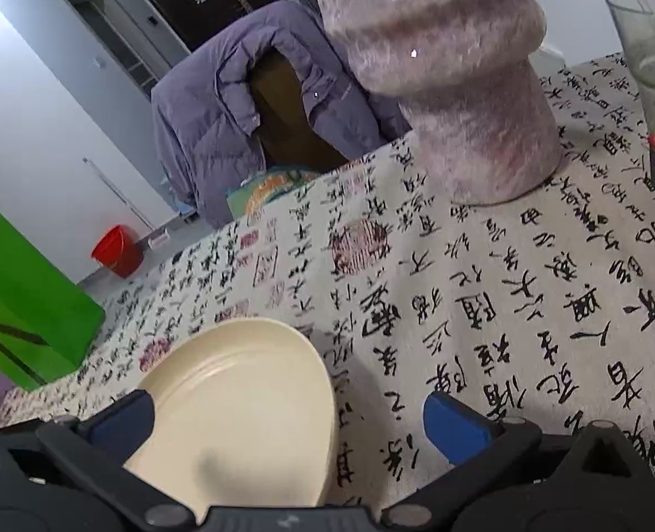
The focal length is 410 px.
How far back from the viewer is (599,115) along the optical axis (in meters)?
0.284

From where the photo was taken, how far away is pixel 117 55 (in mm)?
2921

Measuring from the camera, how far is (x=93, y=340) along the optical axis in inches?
18.96

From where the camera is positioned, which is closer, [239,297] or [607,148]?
[607,148]

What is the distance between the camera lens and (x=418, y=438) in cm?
19.1

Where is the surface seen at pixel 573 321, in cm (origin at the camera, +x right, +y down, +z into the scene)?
(13.0, 2.7, 18.9)

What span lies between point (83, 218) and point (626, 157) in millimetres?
3305

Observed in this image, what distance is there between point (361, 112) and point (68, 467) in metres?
0.957

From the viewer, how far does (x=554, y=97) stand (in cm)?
33.3

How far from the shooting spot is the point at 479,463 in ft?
0.231

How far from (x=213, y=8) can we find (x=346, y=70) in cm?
398.1

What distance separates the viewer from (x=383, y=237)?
1.056ft

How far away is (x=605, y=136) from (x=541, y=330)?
0.605 ft

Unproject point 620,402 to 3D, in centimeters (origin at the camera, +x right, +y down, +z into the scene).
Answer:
(13.5, 5.8, 14.7)

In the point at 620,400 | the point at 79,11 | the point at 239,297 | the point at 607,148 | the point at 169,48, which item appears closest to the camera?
the point at 620,400

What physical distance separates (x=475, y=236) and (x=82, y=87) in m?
3.005

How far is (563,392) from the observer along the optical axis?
0.549ft

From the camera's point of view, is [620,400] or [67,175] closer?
[620,400]

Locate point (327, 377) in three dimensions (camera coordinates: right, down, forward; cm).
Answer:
(0.1, 5.9, 21.4)

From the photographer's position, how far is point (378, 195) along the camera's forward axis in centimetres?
35.4

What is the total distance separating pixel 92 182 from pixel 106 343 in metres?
2.683

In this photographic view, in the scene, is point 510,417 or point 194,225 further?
point 194,225

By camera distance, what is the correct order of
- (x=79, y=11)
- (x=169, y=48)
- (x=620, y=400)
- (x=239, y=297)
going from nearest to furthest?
(x=620, y=400) → (x=239, y=297) → (x=79, y=11) → (x=169, y=48)
